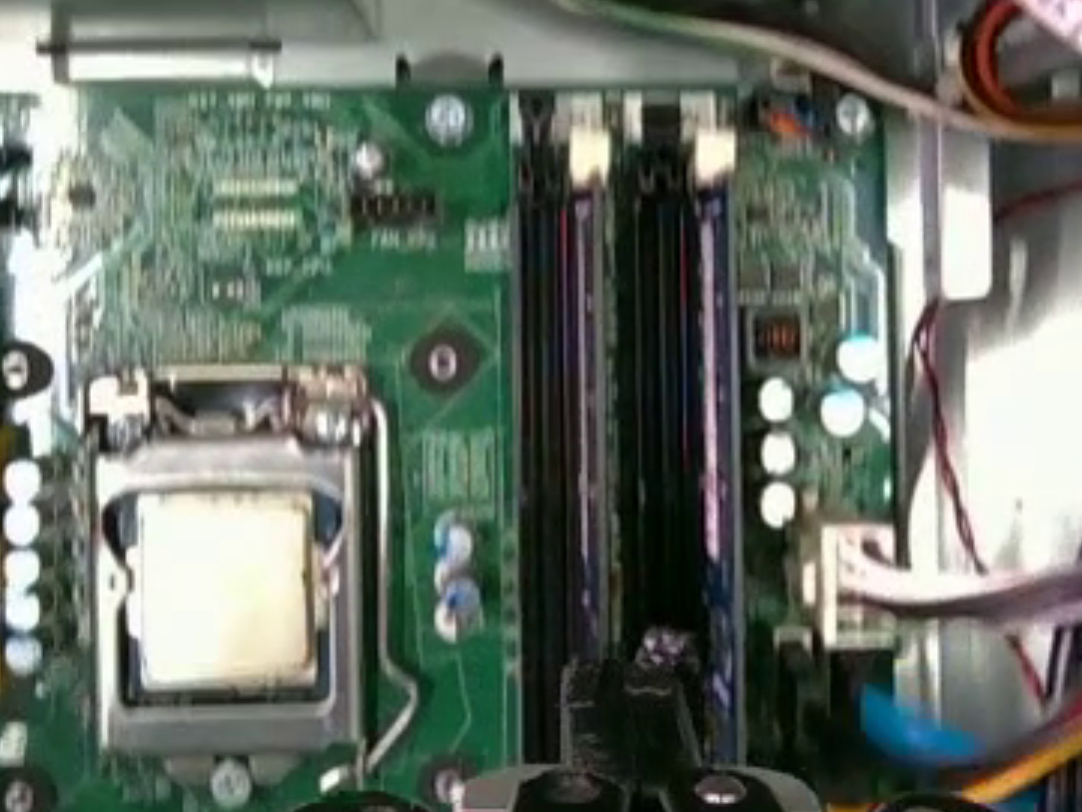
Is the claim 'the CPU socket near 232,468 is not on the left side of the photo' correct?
no

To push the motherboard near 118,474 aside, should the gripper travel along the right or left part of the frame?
left

